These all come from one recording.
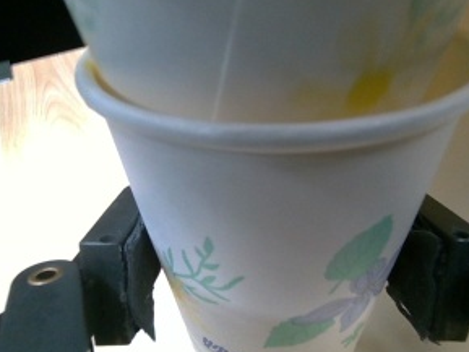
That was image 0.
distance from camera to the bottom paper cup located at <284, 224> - 4.7 cm
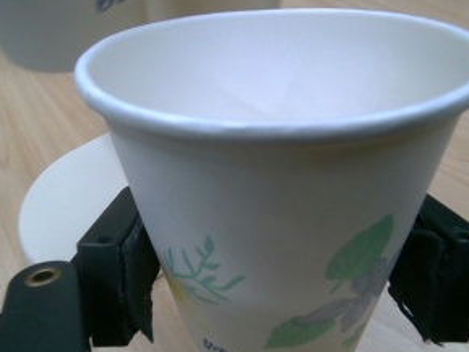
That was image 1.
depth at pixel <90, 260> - 6.6 cm
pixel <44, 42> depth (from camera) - 10.6 cm
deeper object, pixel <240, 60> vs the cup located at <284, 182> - pixel <240, 60>
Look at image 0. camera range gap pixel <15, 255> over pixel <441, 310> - 12.5 cm
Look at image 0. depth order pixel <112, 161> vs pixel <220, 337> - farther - pixel <112, 161>
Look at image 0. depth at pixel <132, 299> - 6.9 cm
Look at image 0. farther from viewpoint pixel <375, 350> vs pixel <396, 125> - pixel <375, 350>
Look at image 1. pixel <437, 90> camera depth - 6.0 cm
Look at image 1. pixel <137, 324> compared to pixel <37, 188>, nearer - pixel <137, 324>
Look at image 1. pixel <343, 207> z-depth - 4.6 cm
